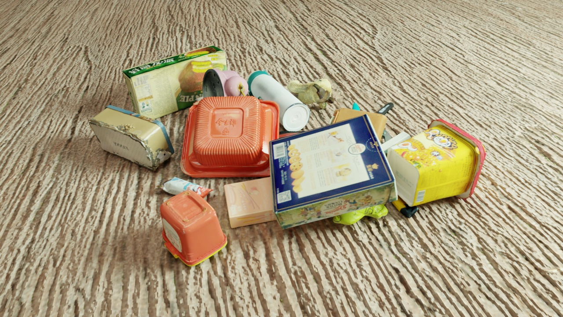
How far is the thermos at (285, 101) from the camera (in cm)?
93.6
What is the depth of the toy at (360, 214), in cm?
65.9
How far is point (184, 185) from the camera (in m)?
0.704
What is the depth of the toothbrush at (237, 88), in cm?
101.9
